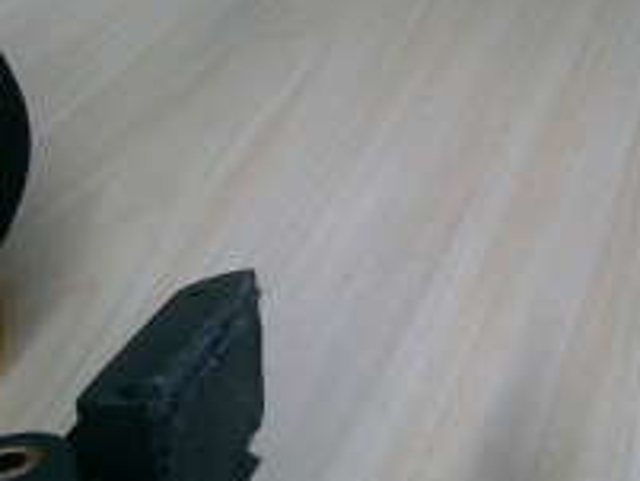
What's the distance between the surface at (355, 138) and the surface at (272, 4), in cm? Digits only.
9.0
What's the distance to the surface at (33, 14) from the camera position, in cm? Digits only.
30.5
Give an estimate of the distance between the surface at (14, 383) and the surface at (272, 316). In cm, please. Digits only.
6.7
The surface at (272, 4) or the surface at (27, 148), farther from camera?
surface at (272, 4)
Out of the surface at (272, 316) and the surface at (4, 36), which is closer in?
surface at (272, 316)
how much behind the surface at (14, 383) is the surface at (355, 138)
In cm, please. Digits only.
4.9
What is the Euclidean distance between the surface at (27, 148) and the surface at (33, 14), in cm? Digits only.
15.8
